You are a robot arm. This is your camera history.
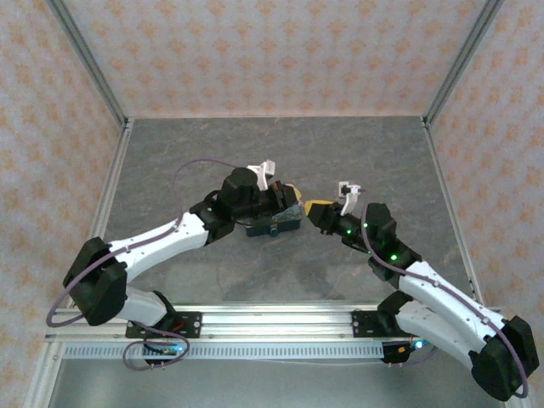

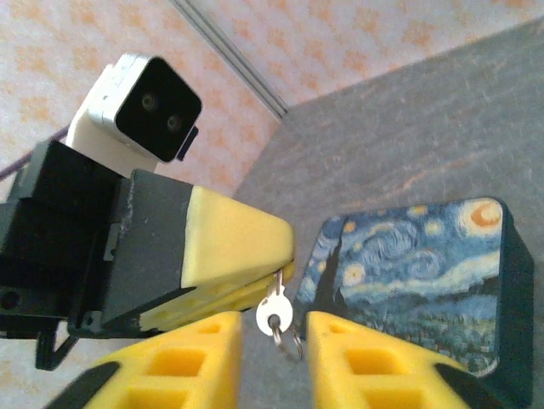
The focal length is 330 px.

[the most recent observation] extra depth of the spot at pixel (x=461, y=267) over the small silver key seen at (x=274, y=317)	11.2 centimetres
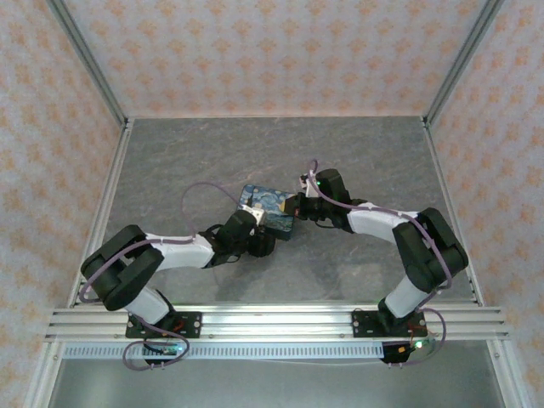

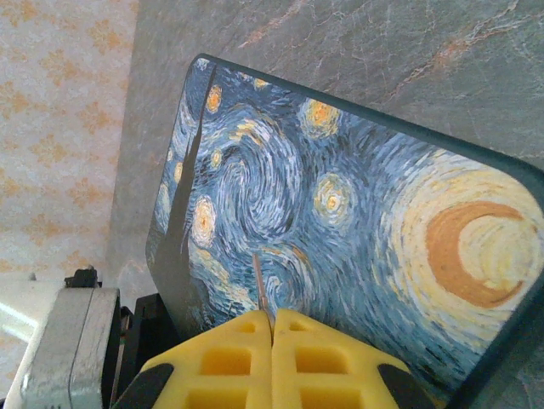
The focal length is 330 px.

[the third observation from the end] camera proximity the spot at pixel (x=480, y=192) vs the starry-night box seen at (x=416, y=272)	the starry-night box seen at (x=416, y=272)
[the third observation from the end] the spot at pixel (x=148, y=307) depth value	11.1 centimetres
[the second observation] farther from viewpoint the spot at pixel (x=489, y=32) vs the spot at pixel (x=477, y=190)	the spot at pixel (x=489, y=32)
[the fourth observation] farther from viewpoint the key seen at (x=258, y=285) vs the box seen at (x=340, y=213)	the key
